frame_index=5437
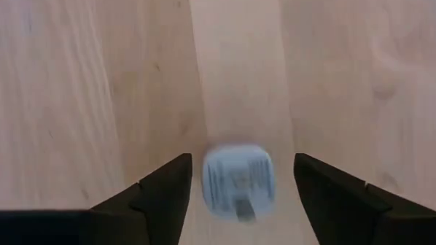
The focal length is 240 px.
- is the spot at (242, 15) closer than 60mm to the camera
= no
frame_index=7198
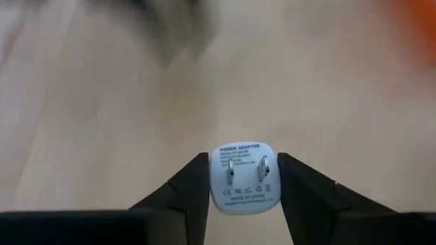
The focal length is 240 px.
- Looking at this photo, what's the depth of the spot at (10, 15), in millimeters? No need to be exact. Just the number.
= 240
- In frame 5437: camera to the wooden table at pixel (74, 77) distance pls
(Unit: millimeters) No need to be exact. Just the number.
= 122
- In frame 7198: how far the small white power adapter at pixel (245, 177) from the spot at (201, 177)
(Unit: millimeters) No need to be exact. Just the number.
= 21
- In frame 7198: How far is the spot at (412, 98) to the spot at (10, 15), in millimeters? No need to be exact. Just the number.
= 390
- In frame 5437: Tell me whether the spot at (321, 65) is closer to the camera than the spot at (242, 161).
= no
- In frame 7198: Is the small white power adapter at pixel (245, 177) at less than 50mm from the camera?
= no
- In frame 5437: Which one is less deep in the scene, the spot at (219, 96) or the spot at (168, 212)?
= spot at (168, 212)
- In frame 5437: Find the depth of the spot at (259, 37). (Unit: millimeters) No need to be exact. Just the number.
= 123
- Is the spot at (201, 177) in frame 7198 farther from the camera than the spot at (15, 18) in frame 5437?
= no
